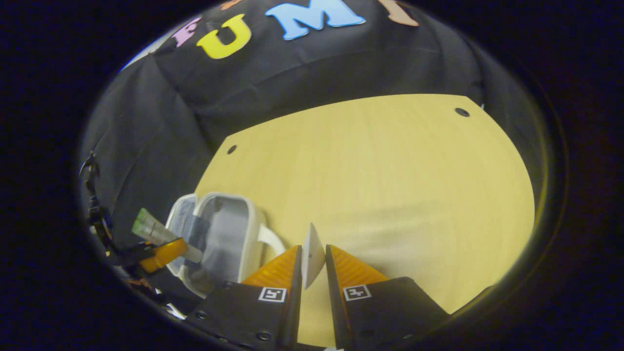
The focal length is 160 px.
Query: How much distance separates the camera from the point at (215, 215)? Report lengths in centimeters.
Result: 34.6 centimeters
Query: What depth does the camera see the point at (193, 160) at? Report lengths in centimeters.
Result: 80.2 centimeters
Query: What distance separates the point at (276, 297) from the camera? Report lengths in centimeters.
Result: 6.1 centimeters
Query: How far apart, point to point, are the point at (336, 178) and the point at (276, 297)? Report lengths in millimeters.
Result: 269 millimeters
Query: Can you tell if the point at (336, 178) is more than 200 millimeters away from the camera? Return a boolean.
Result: true
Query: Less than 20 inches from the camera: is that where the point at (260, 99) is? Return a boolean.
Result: false
